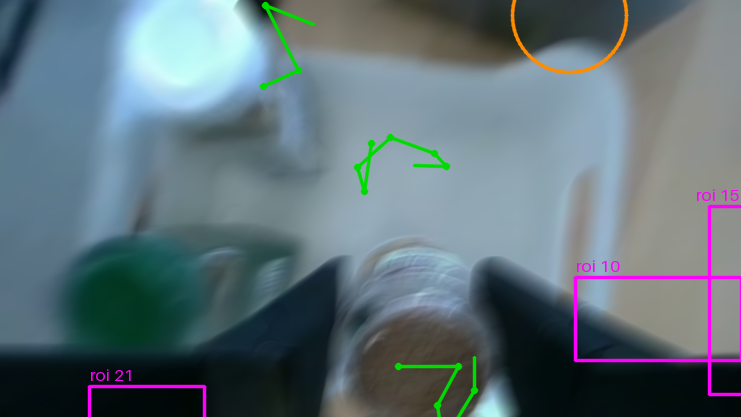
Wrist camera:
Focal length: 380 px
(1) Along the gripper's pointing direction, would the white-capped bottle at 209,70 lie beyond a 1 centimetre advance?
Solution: Yes.
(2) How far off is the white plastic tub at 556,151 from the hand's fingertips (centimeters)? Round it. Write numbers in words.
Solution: Fifteen centimetres.
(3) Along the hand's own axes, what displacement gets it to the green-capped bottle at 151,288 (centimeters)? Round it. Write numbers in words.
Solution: Eight centimetres left, zero centimetres down, zero centimetres back.
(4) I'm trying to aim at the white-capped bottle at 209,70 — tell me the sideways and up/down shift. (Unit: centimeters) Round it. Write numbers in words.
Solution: Six centimetres left, six centimetres up.
